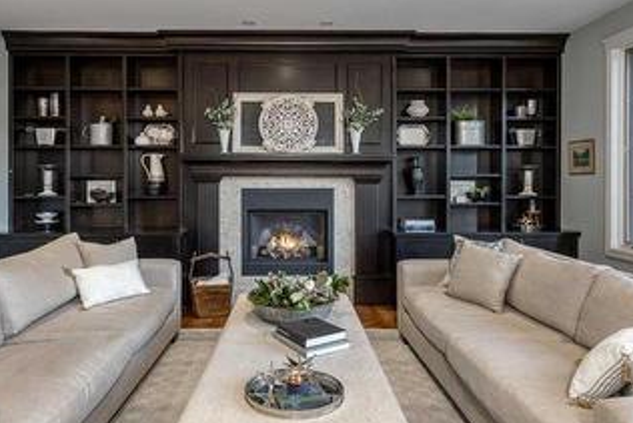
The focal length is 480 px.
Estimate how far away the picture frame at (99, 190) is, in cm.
503.1
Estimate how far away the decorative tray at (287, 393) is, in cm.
170.3
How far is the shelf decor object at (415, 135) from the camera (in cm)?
496.1
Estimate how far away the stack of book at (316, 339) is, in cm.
227.1
